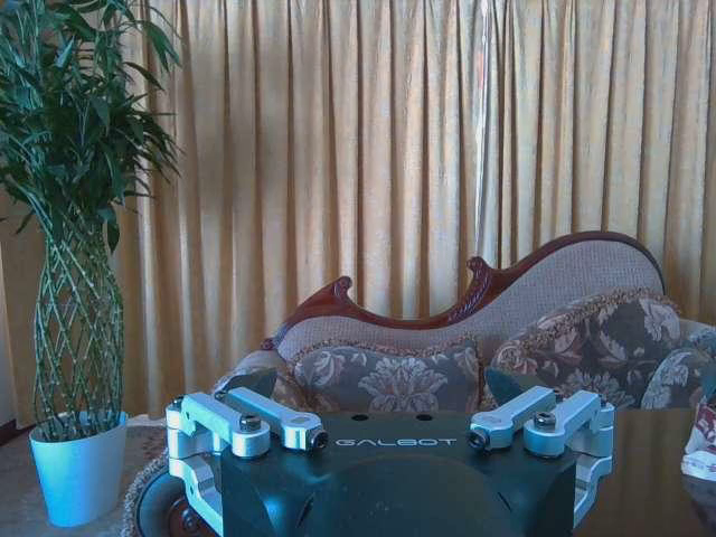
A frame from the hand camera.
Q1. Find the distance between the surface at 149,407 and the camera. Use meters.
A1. 2.402 meters.

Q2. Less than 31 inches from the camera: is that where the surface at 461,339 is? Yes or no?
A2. No.

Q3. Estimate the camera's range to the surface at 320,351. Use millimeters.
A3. 1587 millimeters.

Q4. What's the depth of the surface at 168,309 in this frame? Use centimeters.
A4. 235.1 centimeters.

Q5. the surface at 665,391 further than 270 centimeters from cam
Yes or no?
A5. No.

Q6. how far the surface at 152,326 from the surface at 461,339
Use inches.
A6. 64.0 inches.

